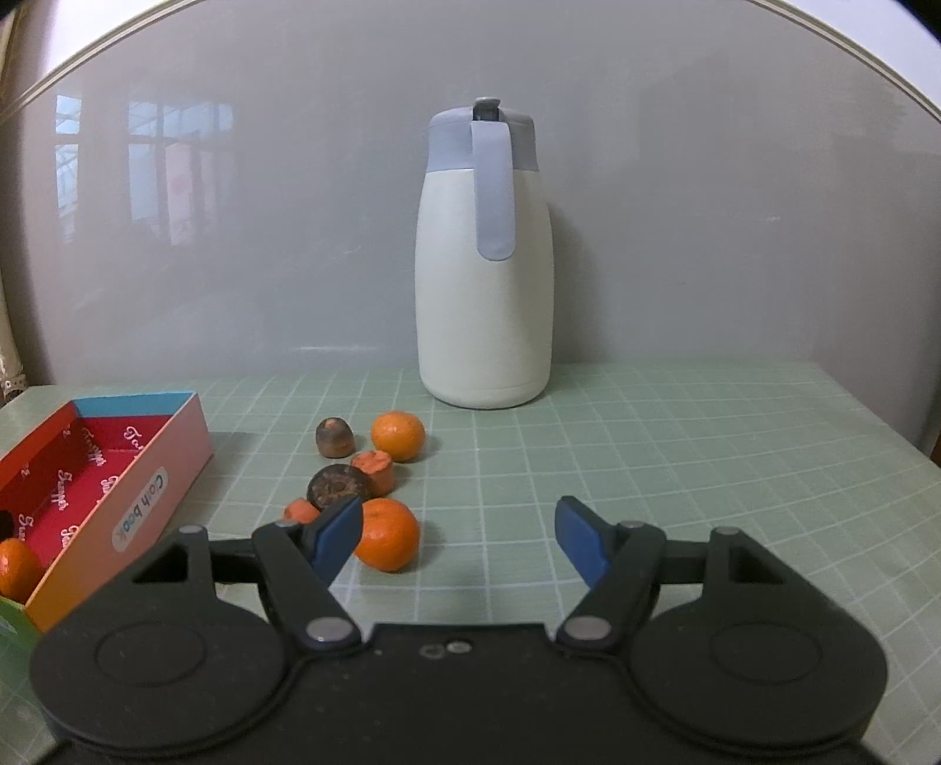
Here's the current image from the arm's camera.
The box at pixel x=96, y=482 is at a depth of 28.4 cm.
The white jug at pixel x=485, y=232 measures 12.1 cm across.
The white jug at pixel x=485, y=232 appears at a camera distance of 29.1 cm.
